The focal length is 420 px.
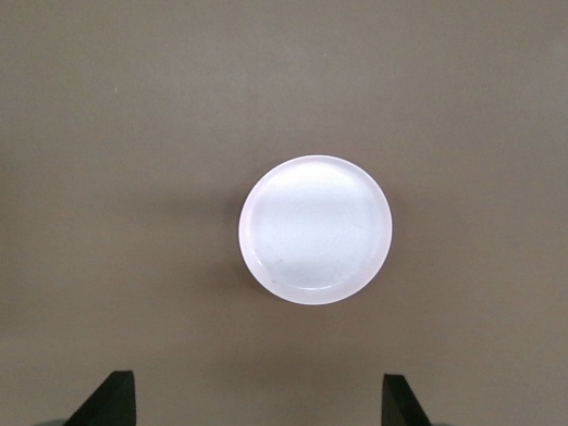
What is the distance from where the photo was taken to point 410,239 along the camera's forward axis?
53.1cm

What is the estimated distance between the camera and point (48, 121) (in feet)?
1.603

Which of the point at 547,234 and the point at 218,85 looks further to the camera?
the point at 547,234

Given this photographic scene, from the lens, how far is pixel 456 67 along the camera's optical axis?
1.624ft

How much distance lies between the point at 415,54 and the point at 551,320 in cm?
39.8

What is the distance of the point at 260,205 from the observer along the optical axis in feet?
1.680

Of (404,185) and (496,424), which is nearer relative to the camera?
(404,185)

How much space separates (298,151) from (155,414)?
15.82 inches

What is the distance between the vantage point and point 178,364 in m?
0.550

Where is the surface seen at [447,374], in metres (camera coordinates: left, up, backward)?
(-0.226, -0.224, -0.567)

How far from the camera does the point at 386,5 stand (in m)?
0.480

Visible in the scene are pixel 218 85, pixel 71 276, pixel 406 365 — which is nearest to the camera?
pixel 218 85

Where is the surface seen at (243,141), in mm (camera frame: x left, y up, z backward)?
(48, 84, -501)

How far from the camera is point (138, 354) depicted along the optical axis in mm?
545

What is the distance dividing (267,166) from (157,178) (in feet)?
0.431

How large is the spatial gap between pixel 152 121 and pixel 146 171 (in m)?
0.059

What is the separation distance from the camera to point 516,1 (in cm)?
48.4

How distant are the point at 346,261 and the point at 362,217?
2.31 inches

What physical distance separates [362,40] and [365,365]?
1.349 ft

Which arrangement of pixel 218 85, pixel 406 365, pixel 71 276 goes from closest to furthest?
pixel 218 85 < pixel 71 276 < pixel 406 365

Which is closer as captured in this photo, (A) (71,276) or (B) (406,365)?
(A) (71,276)

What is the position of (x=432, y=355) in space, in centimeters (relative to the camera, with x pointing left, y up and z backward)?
(-20.2, -19.5, -56.1)

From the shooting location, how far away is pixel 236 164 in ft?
1.659
